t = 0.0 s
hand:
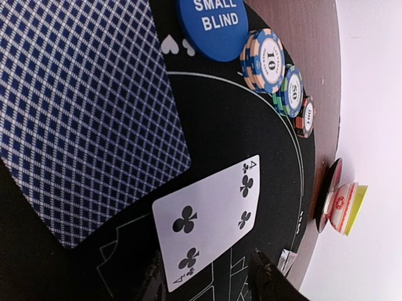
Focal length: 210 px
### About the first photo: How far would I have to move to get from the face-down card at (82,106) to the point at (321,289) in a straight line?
31.7 inches

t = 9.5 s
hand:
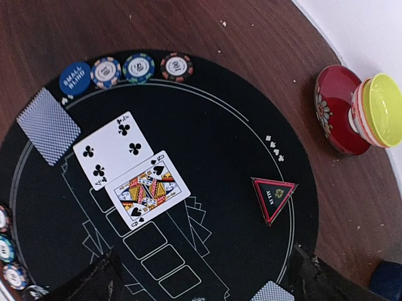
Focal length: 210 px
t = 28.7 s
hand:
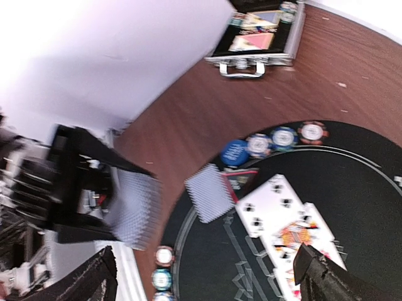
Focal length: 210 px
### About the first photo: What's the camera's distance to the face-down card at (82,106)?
2.3 inches

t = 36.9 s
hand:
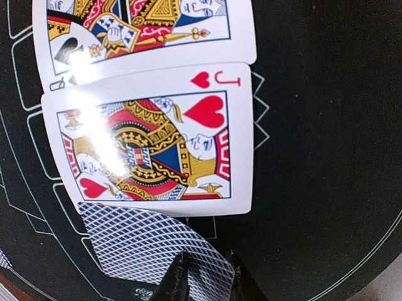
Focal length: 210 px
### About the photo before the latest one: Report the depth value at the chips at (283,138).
12.5 inches

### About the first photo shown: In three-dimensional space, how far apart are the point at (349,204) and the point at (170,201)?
14.9 inches

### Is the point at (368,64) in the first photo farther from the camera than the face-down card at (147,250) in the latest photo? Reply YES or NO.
YES

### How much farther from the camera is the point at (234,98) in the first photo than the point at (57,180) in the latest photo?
1.1 inches

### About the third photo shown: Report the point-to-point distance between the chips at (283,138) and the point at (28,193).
13.2 inches

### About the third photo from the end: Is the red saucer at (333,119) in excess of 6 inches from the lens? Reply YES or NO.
YES

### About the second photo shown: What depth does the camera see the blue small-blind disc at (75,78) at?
9.2 inches

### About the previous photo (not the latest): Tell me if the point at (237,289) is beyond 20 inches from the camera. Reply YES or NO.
NO

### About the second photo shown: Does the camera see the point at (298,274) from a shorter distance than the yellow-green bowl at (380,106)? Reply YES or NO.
YES

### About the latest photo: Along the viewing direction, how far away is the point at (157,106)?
2.9 inches

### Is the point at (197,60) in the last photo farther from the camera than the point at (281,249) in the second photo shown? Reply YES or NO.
NO

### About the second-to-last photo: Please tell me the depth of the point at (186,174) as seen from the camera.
16.2 inches

